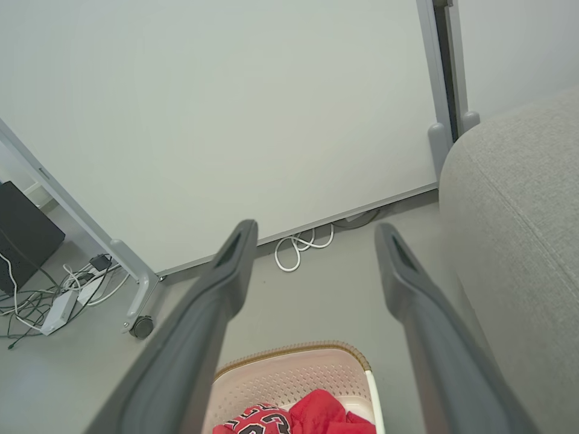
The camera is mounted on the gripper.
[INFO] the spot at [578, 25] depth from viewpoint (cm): 50.7
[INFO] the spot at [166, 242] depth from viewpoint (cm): 91.8
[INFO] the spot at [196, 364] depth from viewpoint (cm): 6.5
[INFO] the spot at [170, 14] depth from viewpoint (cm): 57.3
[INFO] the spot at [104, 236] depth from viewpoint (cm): 91.1
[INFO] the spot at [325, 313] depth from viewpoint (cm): 68.3
